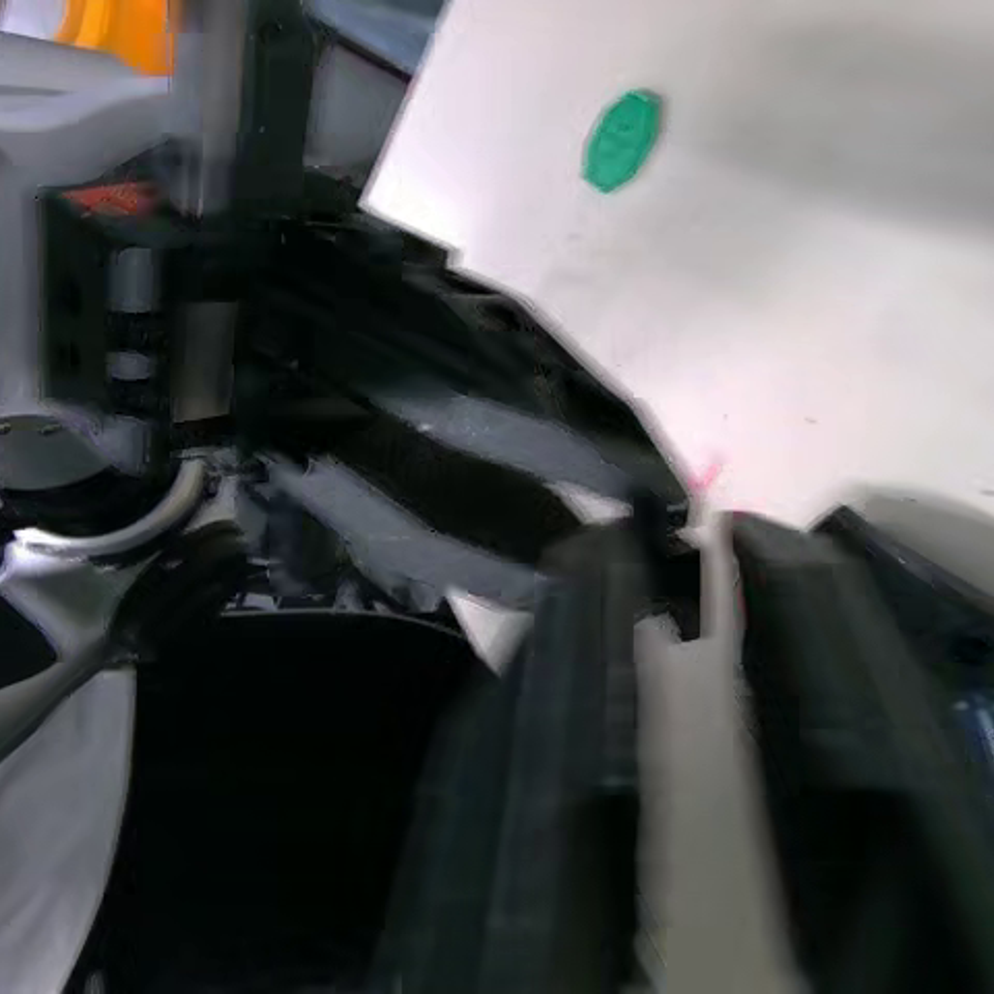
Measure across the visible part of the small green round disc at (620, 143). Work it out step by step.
Physical size ≈ 4.7 cm
Opposite edges: (597, 190), (647, 90)
Size in pixels = √((647 − 597)² + (190 − 90)²) = 112 px
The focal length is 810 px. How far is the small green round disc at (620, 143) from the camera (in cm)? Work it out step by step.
Distance = focal length × physical size / size in pixels = 810 × 4.7 / 112 = 34.0 cm
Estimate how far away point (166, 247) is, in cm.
10.8
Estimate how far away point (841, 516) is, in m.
0.21
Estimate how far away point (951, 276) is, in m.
0.22
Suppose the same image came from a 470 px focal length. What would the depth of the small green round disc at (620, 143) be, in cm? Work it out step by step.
Distance = focal length × physical size / size in pixels = 470 × 4.7 / 112 = 19.7 cm
